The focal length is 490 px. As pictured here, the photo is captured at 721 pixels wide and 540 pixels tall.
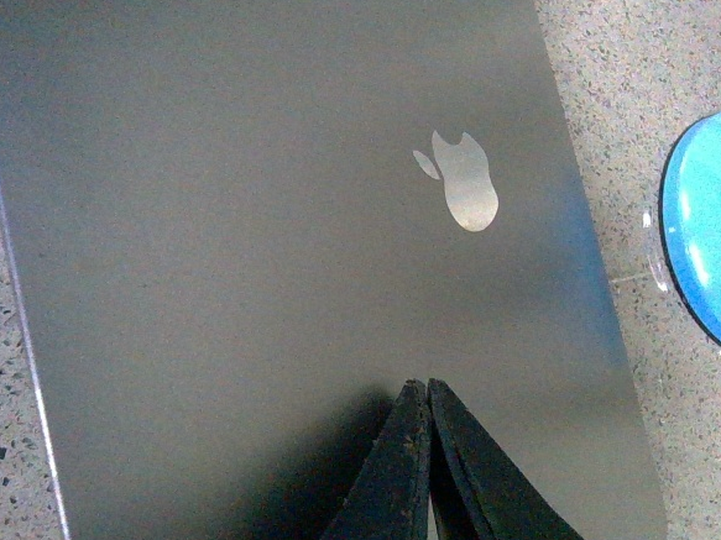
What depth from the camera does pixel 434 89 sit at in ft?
0.421

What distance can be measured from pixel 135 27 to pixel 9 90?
0.023m

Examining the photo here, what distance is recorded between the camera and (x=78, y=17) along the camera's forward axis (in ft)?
0.259

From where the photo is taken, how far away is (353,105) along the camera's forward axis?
4.30 inches

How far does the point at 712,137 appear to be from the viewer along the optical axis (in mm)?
252

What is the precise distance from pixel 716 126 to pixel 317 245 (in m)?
0.262

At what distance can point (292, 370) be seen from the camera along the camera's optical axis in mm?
90

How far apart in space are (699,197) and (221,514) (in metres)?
0.258

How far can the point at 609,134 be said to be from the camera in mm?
242

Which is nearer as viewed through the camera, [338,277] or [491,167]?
[338,277]

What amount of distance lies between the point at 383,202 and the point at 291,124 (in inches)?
1.03

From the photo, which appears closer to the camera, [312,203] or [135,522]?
[135,522]

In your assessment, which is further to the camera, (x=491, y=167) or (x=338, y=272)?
(x=491, y=167)

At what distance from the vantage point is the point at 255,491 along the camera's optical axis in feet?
0.269

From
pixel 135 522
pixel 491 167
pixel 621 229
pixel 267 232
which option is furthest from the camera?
pixel 621 229

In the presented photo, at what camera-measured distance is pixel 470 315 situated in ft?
0.401

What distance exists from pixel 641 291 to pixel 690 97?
4.82 inches

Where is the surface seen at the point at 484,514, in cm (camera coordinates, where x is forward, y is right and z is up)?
(6.3, 1.6, -3.2)

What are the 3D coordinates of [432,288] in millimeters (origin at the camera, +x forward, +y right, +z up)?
(115, 17, -4)

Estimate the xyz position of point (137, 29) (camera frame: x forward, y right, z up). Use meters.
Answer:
(0.084, -0.037, 0.040)

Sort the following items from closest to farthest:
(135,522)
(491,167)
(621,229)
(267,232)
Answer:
(135,522), (267,232), (491,167), (621,229)

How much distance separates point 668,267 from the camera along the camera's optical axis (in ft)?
0.794

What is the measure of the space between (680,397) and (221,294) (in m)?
0.236
